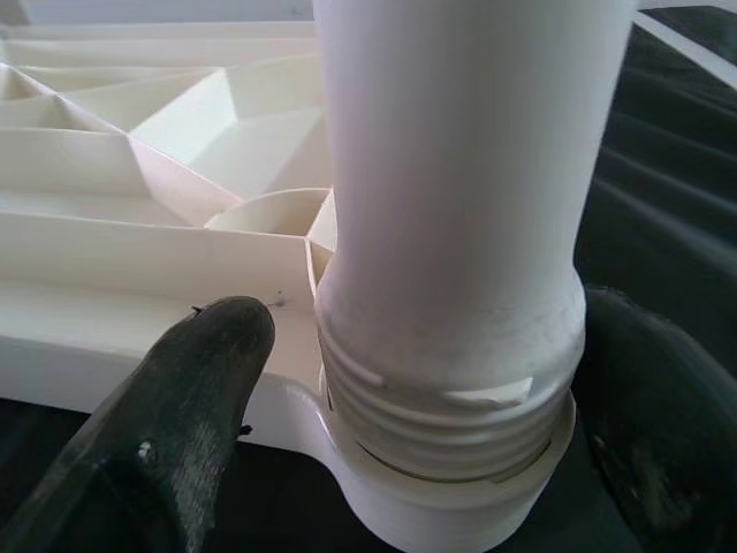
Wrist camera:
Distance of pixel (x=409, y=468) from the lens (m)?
Looks like 0.077m.
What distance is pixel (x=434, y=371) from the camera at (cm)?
6.3cm, roughly.
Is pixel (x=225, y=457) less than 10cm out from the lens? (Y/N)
Y
